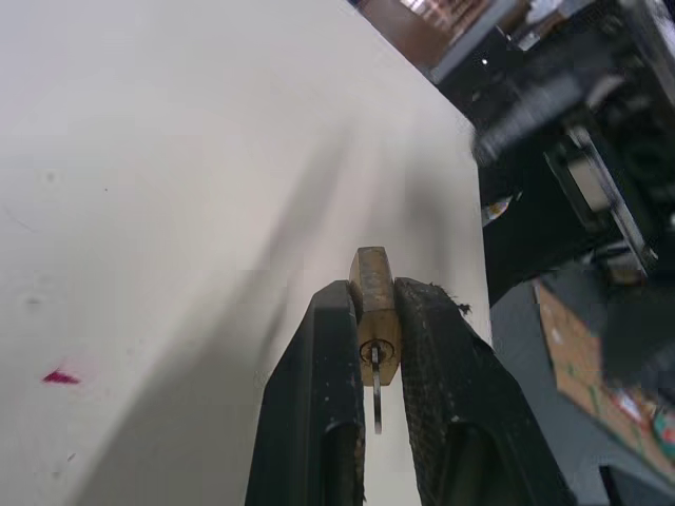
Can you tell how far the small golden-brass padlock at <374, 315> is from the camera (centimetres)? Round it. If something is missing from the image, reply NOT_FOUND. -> 9 cm
